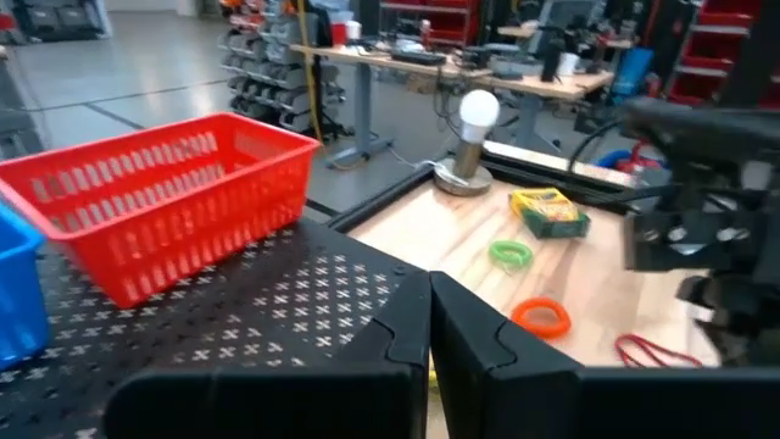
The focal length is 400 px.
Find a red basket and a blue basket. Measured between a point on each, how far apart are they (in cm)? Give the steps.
Red basket: pixel (183, 165), depth ≈ 30.0 cm
Blue basket: pixel (22, 311), depth ≈ 16.3 cm
Difference in the image plane ≈ 8.1 cm
Depth difference = 30.0 − 16.3 = 13.7 cm
Total distance = √(difference in the image plane² + depth difference²) = √(8.1² + 13.7²) = 15.9 cm
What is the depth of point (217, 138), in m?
0.31
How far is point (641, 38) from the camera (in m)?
3.48
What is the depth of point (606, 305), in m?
0.42
